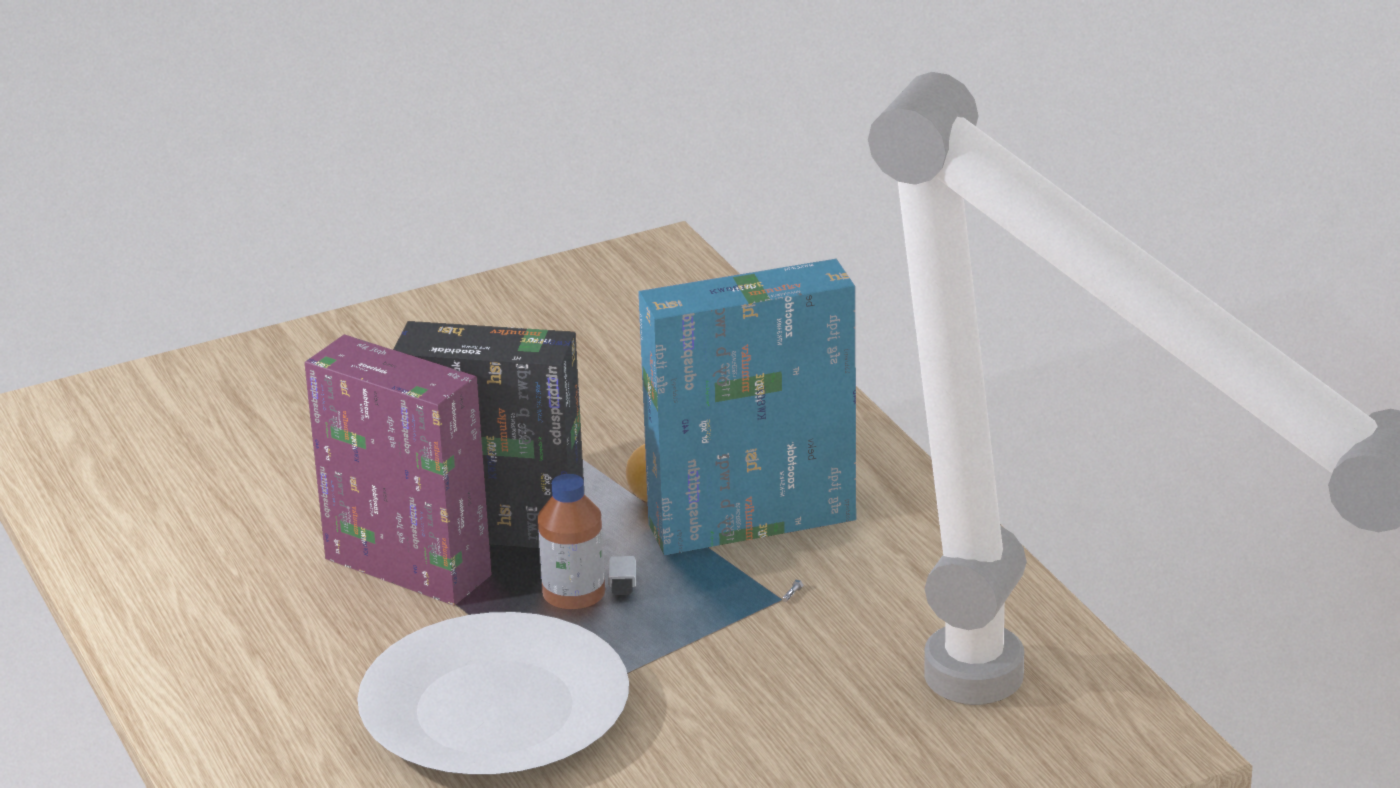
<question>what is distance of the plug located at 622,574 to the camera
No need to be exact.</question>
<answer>Around 3.1 m</answer>
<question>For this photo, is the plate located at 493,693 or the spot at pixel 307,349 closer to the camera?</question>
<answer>The plate located at 493,693</answer>
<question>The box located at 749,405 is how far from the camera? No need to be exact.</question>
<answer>Around 3.1 m</answer>
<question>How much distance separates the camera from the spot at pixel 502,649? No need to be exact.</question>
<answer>Around 3.0 m</answer>
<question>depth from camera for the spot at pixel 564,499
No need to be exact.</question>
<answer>Around 3.0 m</answer>
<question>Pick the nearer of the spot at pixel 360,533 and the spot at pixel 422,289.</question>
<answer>The spot at pixel 360,533</answer>
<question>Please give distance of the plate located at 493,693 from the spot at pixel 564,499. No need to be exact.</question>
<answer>Around 0.2 m</answer>
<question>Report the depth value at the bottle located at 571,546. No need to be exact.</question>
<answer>Around 3.0 m</answer>
